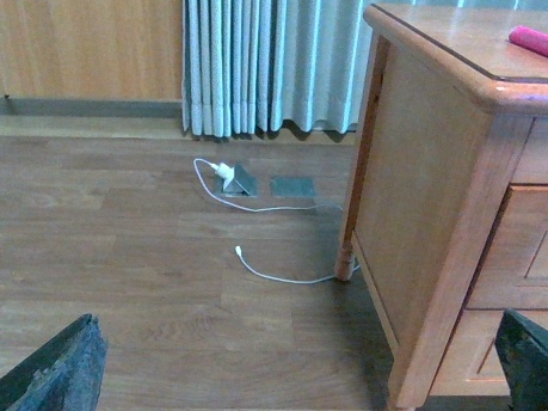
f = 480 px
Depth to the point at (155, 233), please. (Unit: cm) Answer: 110.4 centimetres
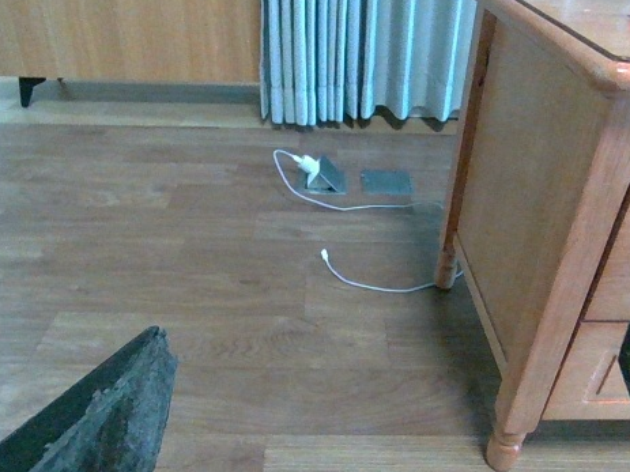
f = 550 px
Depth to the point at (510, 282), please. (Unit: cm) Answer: 61.0 centimetres
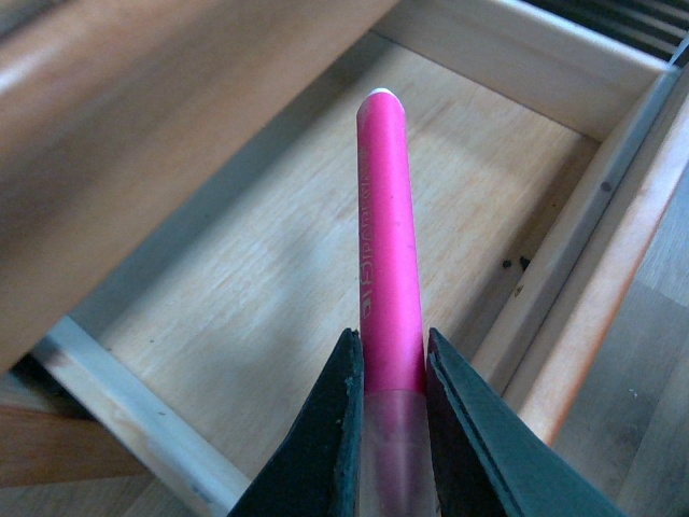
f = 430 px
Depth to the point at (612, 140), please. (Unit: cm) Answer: 29.2 centimetres
